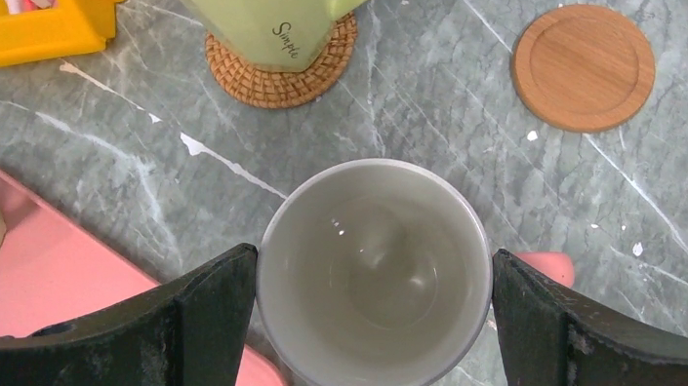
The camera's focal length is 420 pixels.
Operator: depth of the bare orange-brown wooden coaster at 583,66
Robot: roughly 27.3 centimetres
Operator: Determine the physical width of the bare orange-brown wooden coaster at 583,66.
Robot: roughly 9.2 centimetres
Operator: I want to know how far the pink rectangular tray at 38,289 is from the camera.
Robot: roughly 27.3 centimetres
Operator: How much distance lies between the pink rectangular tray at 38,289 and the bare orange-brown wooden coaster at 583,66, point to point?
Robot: roughly 38.5 centimetres
